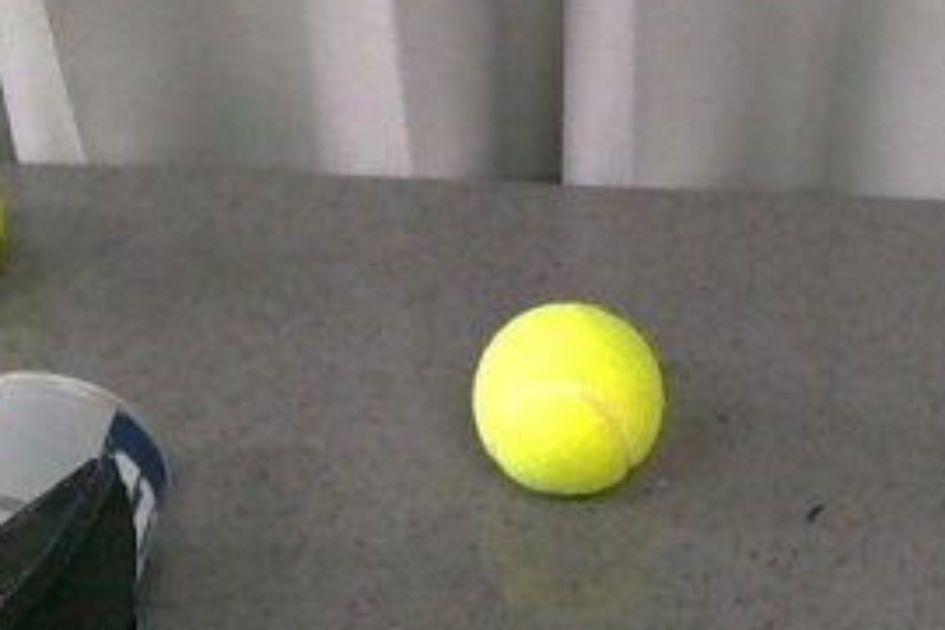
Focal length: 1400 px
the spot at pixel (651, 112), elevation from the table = 0.042 m
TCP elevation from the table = 0.278 m
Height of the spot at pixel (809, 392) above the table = 0.000 m
